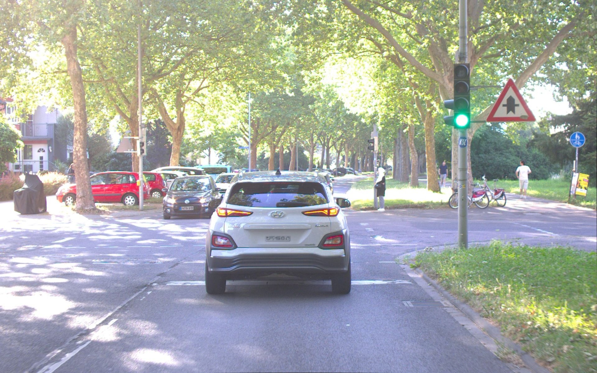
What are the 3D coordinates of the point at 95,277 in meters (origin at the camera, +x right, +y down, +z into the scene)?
(-3.01, 1.41, 15.97)

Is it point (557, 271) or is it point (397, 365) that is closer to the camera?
point (397, 365)

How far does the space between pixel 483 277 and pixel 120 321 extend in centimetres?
503

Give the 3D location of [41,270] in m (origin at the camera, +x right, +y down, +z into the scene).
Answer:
(-4.11, 1.40, 17.20)

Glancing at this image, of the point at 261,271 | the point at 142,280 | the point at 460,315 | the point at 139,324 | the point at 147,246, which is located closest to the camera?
the point at 139,324

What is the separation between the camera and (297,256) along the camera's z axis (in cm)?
1226

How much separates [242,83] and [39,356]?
4891 centimetres

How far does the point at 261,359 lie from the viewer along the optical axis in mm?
8804

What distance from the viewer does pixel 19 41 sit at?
38.1 m

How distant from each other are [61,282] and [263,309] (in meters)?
4.36

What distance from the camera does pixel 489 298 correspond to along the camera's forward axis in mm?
12049

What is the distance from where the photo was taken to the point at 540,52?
49.4 metres

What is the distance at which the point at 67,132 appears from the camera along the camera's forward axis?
2927 inches

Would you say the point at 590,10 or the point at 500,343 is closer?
the point at 500,343

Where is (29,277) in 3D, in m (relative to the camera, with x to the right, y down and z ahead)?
(-4.00, 1.41, 15.93)

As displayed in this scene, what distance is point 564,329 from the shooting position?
9095 millimetres

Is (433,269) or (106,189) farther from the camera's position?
(106,189)

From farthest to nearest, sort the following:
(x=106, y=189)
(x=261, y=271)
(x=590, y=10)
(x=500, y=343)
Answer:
(x=106, y=189), (x=590, y=10), (x=261, y=271), (x=500, y=343)

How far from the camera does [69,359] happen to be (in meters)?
8.73

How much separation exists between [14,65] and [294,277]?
26902mm

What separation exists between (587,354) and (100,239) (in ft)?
59.9

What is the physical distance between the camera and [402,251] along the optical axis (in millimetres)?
20614

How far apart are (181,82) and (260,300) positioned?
4449 centimetres
